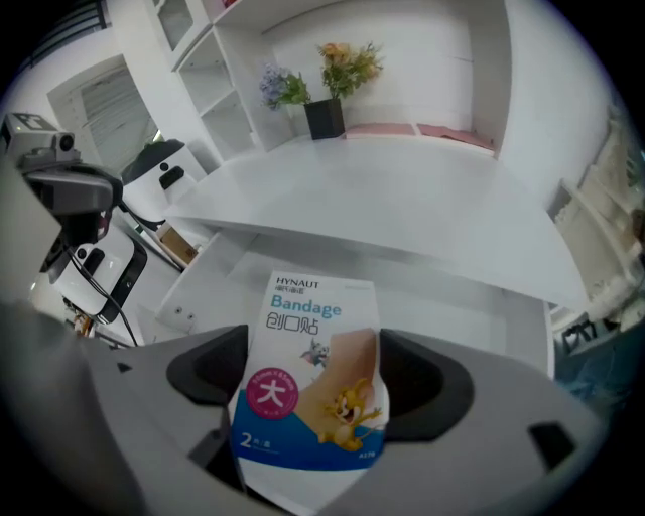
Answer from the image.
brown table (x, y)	not in view
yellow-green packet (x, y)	not in this picture
the bandage packet depth from viewpoint	2.7in
